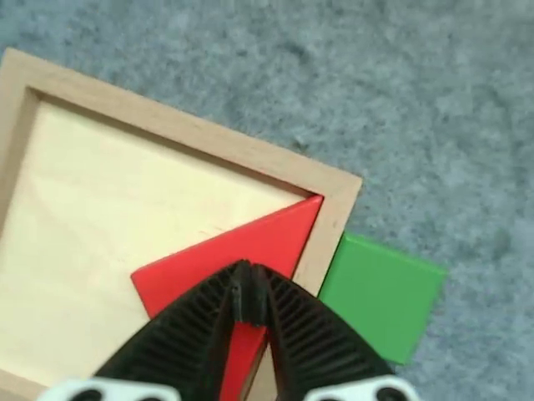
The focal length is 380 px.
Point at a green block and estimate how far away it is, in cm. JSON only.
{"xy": [382, 290], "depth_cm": 12.1}
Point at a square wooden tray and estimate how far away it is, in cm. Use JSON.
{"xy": [103, 164], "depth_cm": 12.7}
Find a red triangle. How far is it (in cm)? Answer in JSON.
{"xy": [271, 241], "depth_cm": 12.2}
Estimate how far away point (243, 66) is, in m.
0.124
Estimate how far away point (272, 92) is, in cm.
12.5
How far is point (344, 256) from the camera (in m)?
0.120
